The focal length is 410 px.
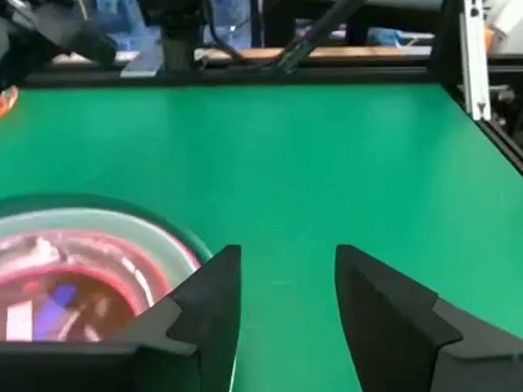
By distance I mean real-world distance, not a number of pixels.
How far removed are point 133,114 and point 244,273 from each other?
11.80 inches

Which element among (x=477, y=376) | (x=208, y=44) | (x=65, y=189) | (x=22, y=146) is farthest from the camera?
(x=208, y=44)

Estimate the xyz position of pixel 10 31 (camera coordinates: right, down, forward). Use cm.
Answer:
(-18.8, -12.4, 29.3)

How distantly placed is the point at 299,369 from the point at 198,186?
0.193 m

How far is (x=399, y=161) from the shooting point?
39.9 cm

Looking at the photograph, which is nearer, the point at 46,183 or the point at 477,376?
the point at 477,376

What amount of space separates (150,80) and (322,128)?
0.852 feet

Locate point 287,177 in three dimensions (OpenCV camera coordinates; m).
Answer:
(0.024, -0.017, 0.379)

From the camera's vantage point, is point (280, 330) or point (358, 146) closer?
point (280, 330)

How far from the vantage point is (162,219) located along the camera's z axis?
0.271 m

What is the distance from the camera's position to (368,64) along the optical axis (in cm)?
58.2

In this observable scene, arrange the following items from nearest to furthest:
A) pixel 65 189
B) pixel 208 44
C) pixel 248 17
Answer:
pixel 65 189 < pixel 208 44 < pixel 248 17

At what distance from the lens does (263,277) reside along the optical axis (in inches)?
11.10

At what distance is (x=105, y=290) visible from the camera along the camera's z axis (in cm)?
24.0

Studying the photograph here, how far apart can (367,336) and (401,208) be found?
275 mm

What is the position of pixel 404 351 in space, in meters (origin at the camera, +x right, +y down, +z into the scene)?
(0.024, 0.026, 0.069)

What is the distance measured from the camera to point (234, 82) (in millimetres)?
558

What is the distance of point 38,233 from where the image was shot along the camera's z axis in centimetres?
25.3

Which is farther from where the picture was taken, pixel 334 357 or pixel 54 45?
pixel 54 45

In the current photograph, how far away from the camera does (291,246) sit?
307 millimetres

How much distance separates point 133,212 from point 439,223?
234 mm

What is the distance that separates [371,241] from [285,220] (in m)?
0.069

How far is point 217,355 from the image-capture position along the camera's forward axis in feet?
0.233
